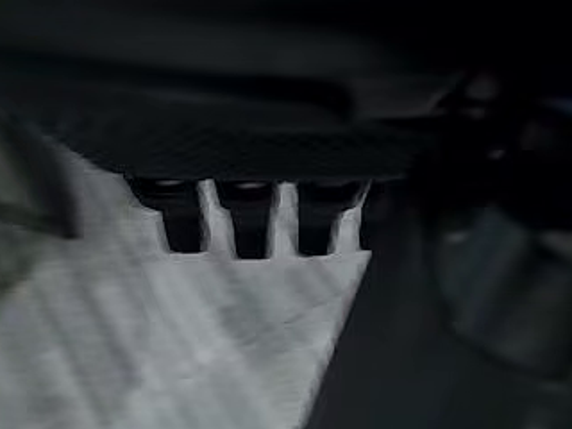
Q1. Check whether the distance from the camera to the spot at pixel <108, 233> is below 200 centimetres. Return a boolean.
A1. true

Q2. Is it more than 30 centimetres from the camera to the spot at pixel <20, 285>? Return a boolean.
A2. true

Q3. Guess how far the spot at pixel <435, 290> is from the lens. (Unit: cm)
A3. 4.8

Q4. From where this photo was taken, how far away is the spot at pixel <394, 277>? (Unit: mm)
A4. 53

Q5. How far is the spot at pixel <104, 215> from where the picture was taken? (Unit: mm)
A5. 739

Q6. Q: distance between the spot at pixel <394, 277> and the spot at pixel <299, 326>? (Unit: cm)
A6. 62.6

